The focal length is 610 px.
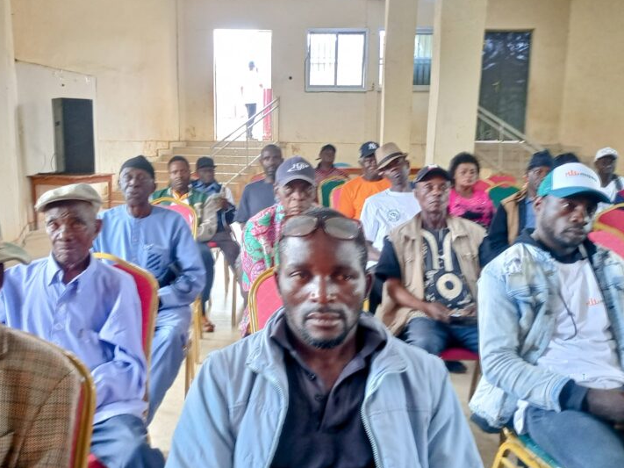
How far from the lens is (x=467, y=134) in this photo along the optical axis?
651 cm

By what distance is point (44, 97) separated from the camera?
9.29m

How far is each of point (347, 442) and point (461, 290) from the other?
1.77 m

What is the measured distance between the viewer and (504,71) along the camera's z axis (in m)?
13.2

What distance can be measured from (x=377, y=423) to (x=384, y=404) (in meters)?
0.04

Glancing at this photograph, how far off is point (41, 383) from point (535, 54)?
44.0ft

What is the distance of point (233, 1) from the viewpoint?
517 inches

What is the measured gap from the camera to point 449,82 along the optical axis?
6.38m

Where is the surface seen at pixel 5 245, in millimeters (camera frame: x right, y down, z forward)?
(-670, 24, 1288)

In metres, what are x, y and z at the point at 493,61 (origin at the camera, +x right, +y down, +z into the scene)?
(3.71, -3.53, 13.18)

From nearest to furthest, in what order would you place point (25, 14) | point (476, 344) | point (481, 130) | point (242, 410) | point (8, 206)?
point (242, 410) → point (476, 344) → point (8, 206) → point (25, 14) → point (481, 130)

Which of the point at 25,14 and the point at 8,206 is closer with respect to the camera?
the point at 8,206

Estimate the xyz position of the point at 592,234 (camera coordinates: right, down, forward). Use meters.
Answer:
(1.41, 0.00, 3.23)

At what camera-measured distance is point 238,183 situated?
447 inches

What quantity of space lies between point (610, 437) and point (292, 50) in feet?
40.9

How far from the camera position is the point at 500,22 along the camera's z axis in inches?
509

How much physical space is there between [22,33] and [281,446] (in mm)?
9696

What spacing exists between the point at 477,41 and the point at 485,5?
350mm

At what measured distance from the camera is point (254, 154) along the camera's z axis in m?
12.6

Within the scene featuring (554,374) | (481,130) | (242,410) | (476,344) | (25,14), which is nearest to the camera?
(242,410)

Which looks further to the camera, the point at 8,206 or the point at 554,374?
the point at 8,206

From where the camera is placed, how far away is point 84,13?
10676mm

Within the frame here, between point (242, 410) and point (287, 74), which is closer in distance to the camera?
point (242, 410)
